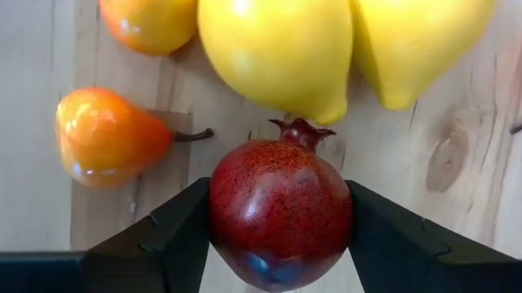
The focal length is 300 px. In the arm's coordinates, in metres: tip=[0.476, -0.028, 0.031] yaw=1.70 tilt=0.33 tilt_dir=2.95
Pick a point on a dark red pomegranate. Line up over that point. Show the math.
Dark red pomegranate: at (280, 218)
Where the gripper would land: (278, 198)
Offset right in the picture ≈ -0.006 m
Offset up in the picture ≈ 0.002 m
Picture right, in the arm's axes = (cos(yaw), sin(yaw)) = (cos(1.70), sin(1.70)) = (-0.129, 0.992)
Picture up, in the arm's axes = (-sin(yaw), cos(yaw)) = (-0.992, -0.129)
Move = offset right × picture right + offset up × picture up = -0.006 × (-0.129, 0.992) + 0.002 × (-0.992, -0.129) = (-0.001, -0.006) m
New position = tip + move = (0.476, -0.028) + (-0.001, -0.006) = (0.475, -0.034) m
Length of the move = √((-0.001)² + (-0.006)²) = 0.006 m
Lined up before the move (within 0.02 m)? 0.006 < 0.02, so yes
